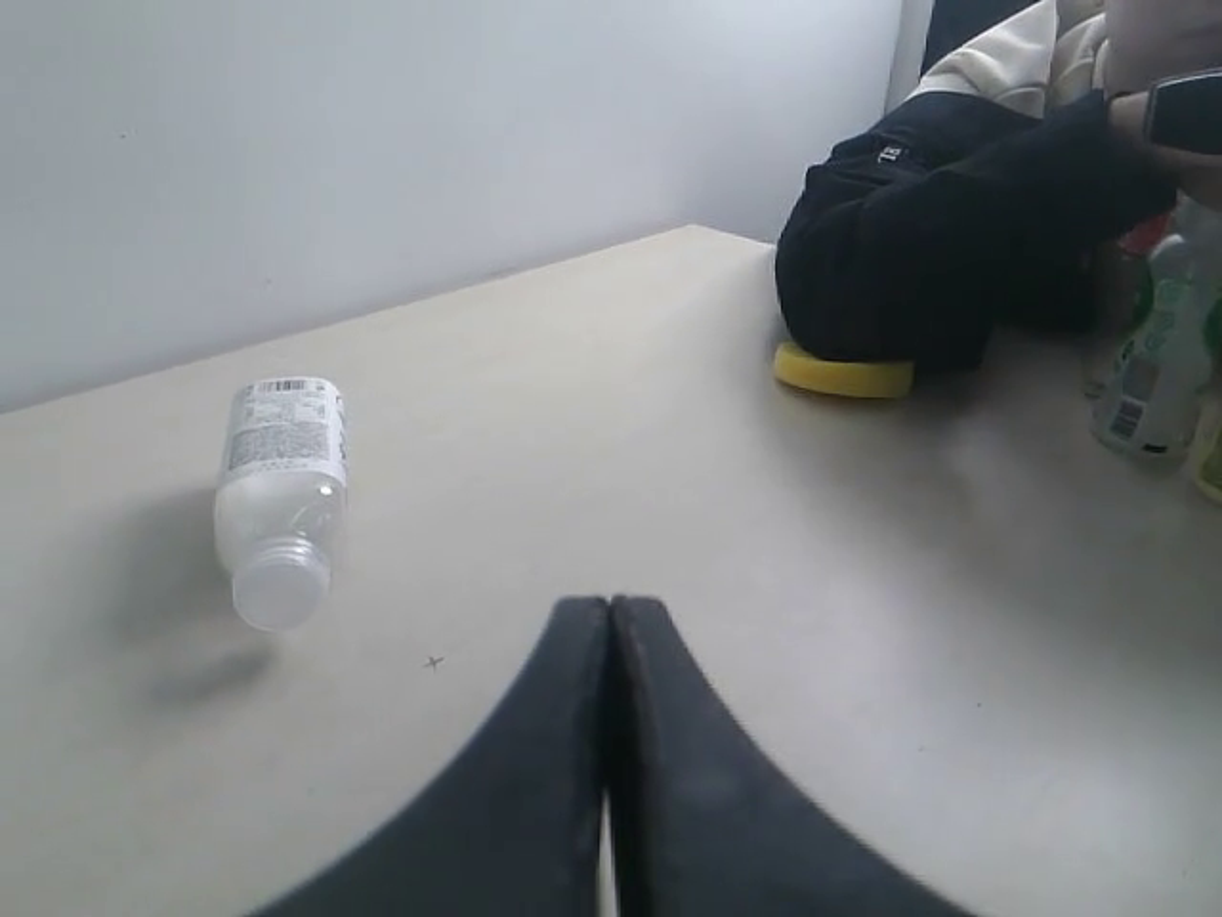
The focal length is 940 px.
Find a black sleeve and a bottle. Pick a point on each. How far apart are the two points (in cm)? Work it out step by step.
Black sleeve: pixel (965, 211), depth: about 59.9 cm
Bottle: pixel (281, 495), depth: about 44.5 cm
Gap across the image: about 41.5 cm
Depth gap = 59.9 - 44.5 = 15.4 cm
Straight-line distance = sqrt(gap across the image^2 + depth gap^2) = sqrt(41.5^2 + 15.4^2) = 44.3 cm
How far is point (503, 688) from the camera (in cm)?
41.5
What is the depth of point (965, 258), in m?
0.622
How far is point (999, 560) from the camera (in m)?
0.525
